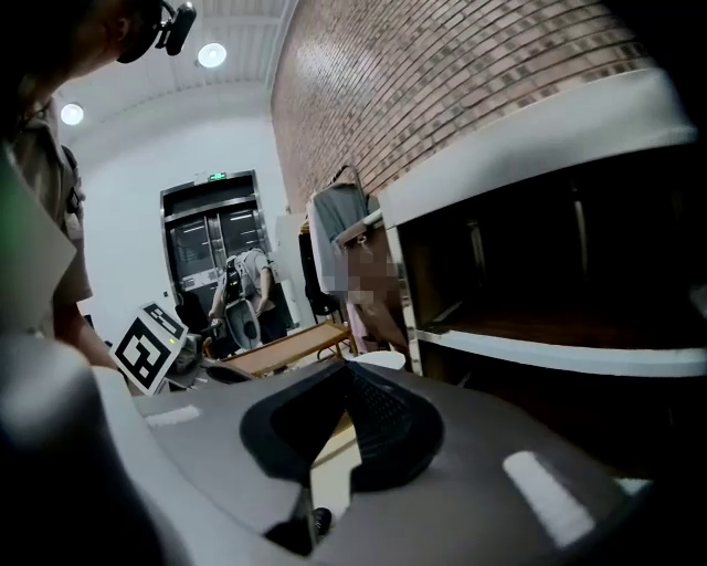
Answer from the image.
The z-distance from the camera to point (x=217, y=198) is 2532 mm.
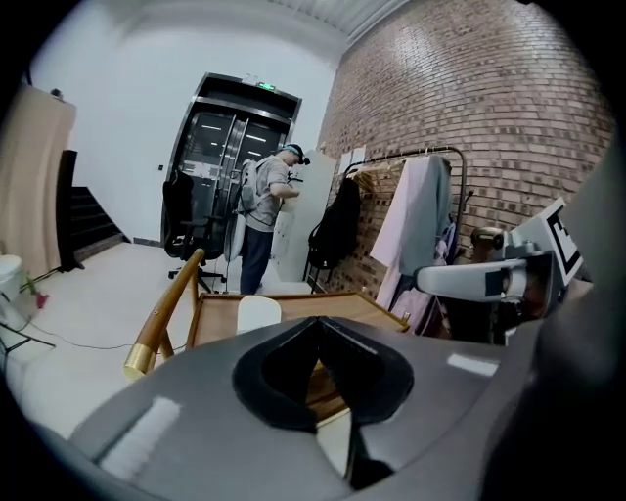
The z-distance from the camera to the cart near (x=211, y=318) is 315 mm.
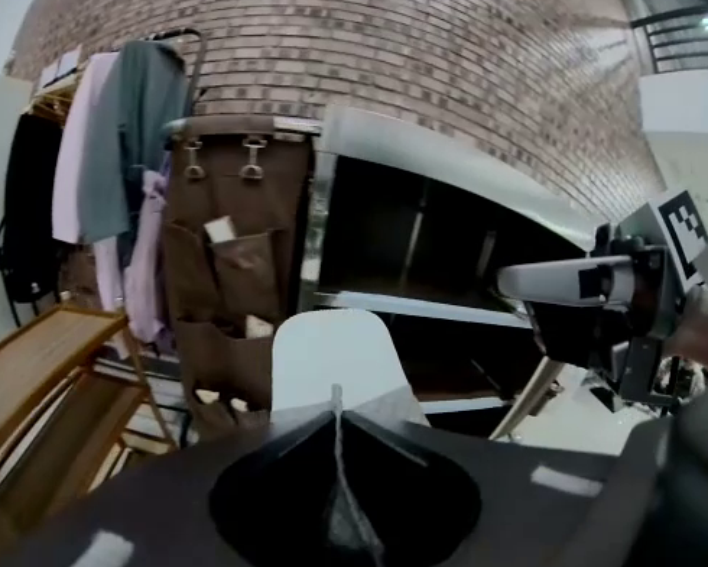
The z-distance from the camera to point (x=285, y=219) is 360 mm.
